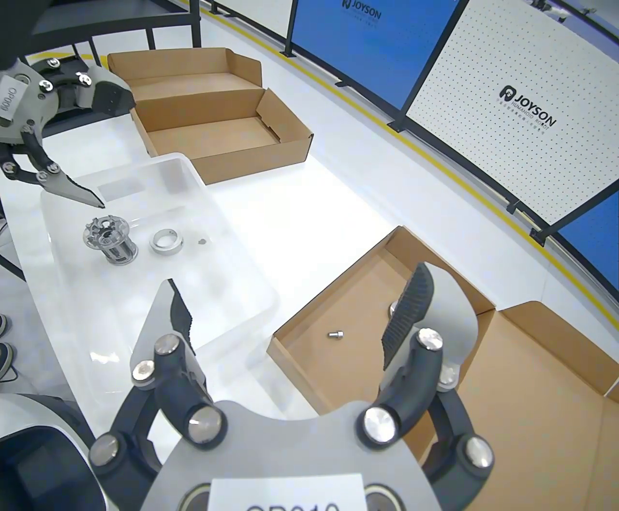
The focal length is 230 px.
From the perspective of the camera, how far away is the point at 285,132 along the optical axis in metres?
0.561

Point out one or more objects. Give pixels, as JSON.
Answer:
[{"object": "silver ring", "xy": [166, 241]}]

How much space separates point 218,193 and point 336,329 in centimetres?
33.3

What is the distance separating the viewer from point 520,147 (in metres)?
1.200

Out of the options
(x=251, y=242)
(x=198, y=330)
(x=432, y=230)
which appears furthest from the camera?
(x=432, y=230)

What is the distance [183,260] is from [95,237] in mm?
112

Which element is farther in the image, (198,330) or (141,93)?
(141,93)

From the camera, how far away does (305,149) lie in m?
0.527

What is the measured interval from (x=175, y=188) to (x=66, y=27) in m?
0.437

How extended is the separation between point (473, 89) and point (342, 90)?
3.184 ft

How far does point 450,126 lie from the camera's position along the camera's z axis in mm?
1401

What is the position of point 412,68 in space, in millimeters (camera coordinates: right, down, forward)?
(541, -884, 1100)

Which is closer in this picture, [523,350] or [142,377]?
[142,377]

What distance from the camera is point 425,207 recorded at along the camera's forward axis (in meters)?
1.333

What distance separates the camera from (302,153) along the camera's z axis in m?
0.533

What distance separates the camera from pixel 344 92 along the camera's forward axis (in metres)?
1.785

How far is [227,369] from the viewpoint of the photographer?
0.295m

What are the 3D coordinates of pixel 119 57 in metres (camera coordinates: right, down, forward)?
(-0.440, -0.458, 0.521)
